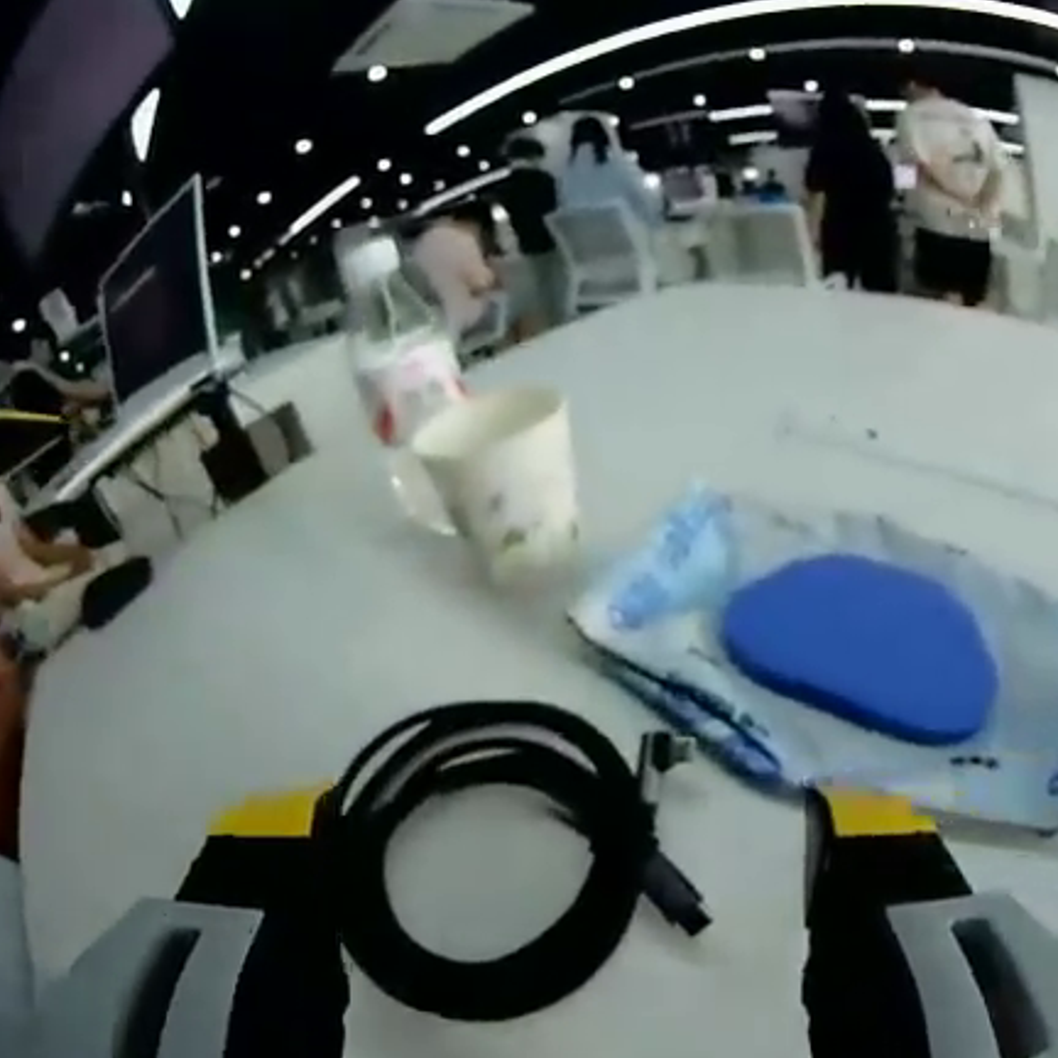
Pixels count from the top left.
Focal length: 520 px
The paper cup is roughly 5.7 centimetres across.
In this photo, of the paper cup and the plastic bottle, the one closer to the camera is the paper cup.
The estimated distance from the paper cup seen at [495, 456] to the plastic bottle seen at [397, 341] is 10.4 centimetres.
